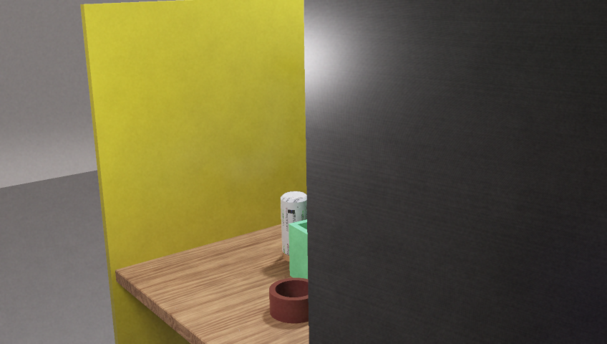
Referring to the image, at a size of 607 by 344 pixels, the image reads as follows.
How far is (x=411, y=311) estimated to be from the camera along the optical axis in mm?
952

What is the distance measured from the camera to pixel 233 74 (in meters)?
1.627

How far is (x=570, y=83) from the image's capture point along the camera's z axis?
74.3cm

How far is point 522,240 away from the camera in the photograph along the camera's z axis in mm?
821

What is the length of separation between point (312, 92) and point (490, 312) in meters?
0.383

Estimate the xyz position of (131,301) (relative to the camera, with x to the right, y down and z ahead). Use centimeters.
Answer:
(-39.8, 29.9, 158.8)

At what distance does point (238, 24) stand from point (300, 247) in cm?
54.8

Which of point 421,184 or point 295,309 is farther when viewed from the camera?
point 295,309

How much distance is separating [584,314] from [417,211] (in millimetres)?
237

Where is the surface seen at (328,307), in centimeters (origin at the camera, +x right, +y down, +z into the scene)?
(3.9, 20.7, 105.2)

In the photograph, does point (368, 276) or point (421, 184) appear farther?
point (368, 276)

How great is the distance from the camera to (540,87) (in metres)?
0.765

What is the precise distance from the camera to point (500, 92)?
31.37 inches

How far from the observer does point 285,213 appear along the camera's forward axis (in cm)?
150.2

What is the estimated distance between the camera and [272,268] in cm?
154.0

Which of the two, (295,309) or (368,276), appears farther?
(295,309)

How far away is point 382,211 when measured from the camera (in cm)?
94.5

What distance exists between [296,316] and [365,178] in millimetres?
440

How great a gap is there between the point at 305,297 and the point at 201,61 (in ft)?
1.988

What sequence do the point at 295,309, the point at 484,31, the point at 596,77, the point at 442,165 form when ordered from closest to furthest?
the point at 596,77 → the point at 484,31 → the point at 442,165 → the point at 295,309

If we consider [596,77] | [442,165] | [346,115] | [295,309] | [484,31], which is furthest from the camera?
[295,309]

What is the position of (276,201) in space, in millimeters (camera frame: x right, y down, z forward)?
(-70, 77, 1787)

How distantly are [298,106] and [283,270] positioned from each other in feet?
1.492
